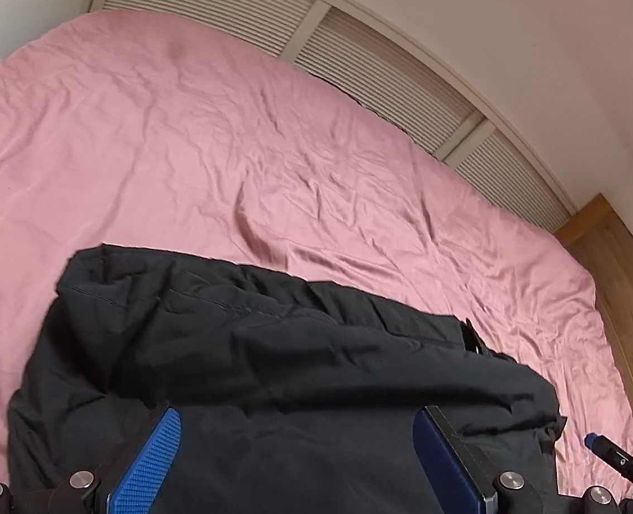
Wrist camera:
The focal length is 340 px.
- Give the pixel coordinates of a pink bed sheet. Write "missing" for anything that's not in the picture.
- x=123, y=159
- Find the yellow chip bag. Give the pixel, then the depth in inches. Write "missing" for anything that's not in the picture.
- missing
